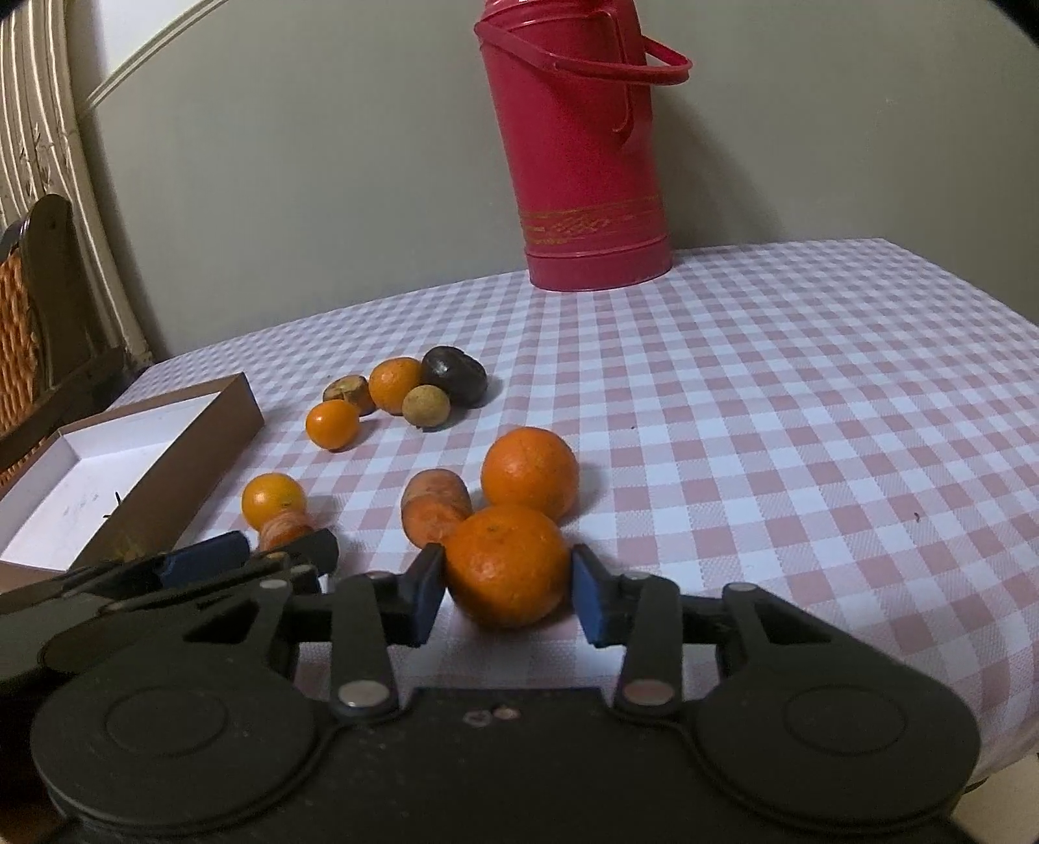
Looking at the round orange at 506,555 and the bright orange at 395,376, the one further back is the bright orange.
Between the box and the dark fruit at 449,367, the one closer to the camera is the dark fruit.
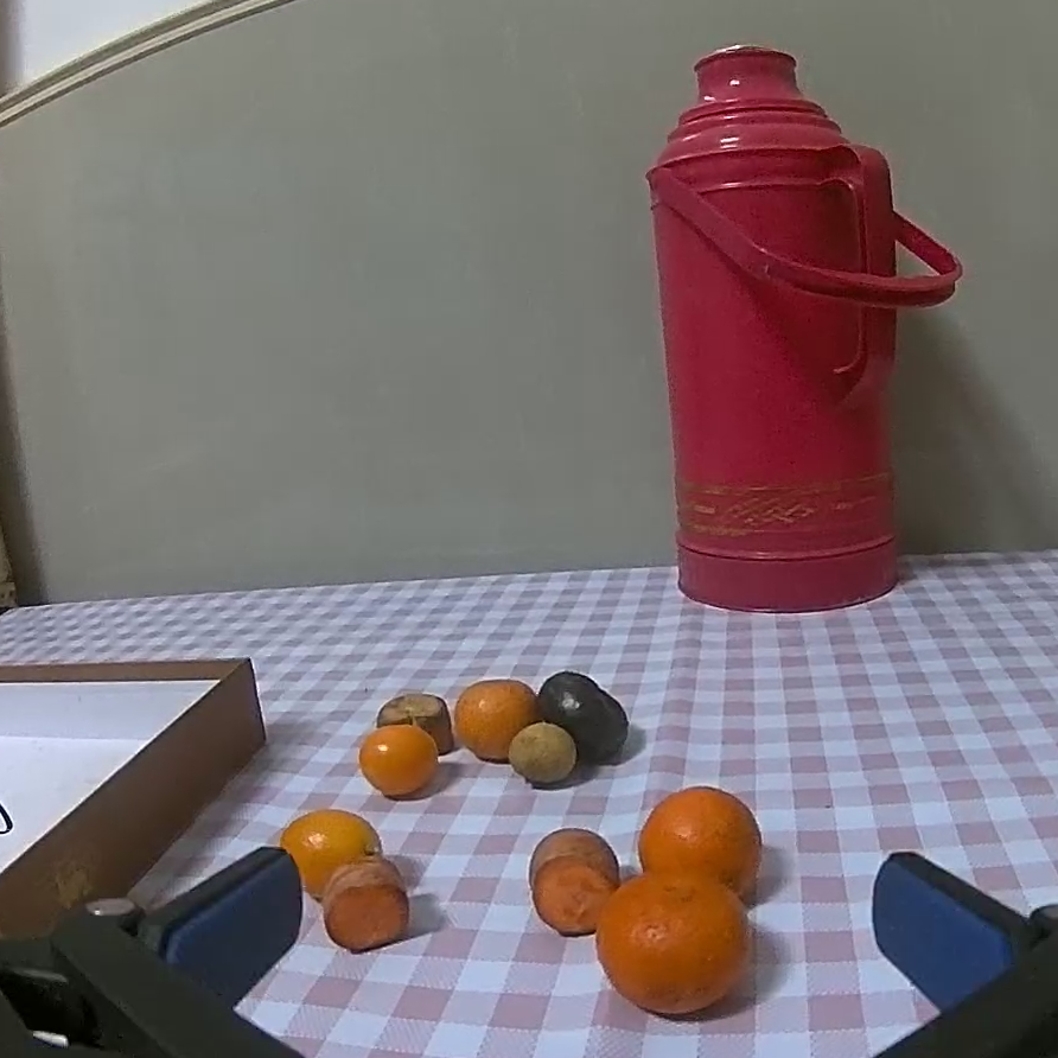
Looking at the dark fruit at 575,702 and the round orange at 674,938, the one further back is the dark fruit.
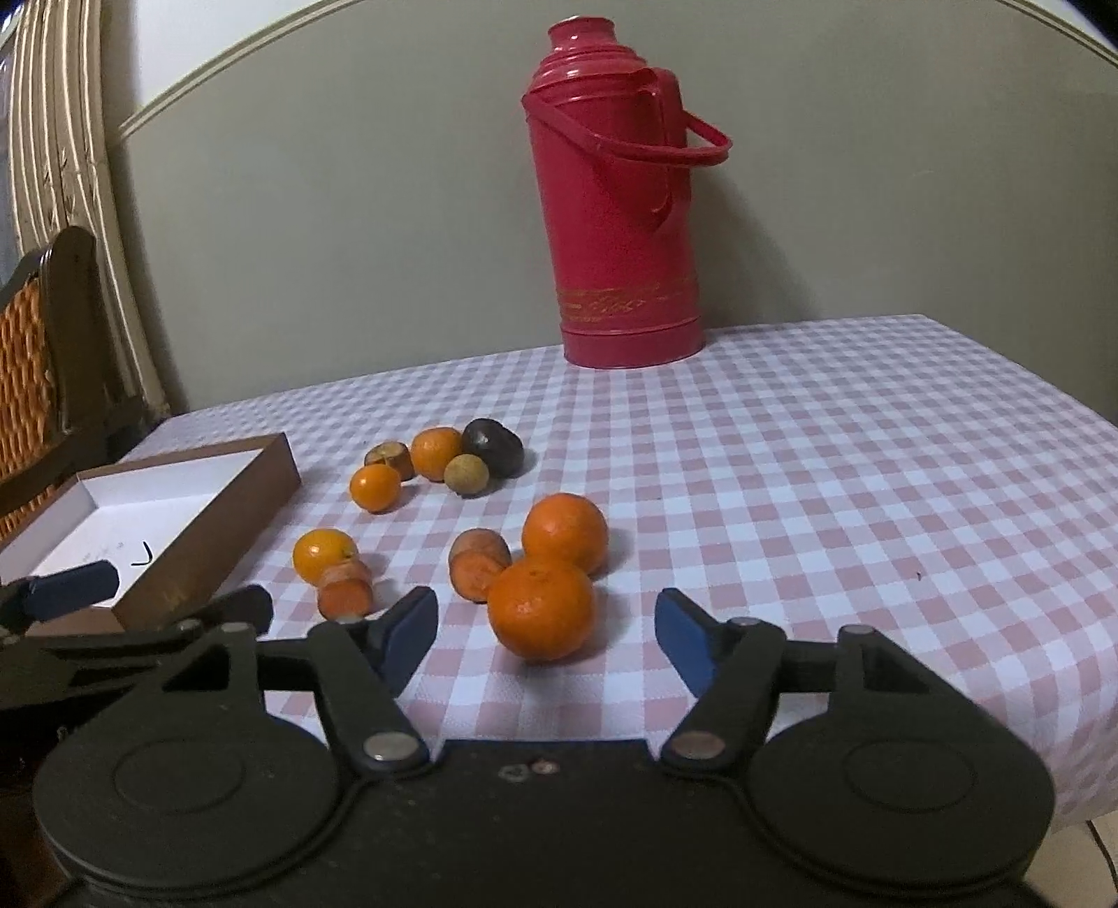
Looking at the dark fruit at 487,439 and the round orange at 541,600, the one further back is the dark fruit.
